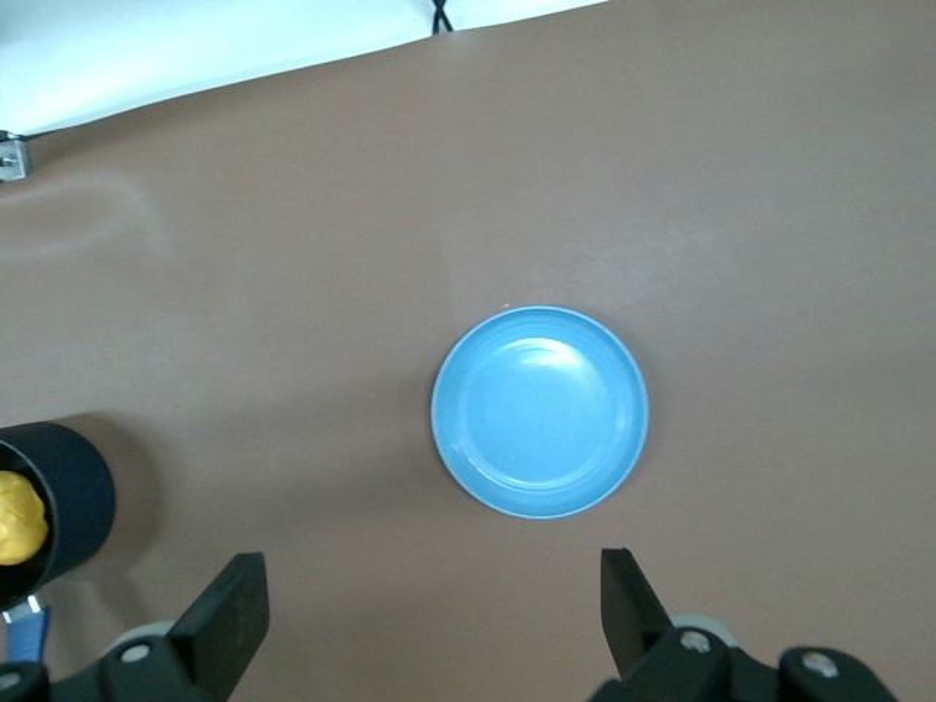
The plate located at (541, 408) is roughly 20 centimeters across.
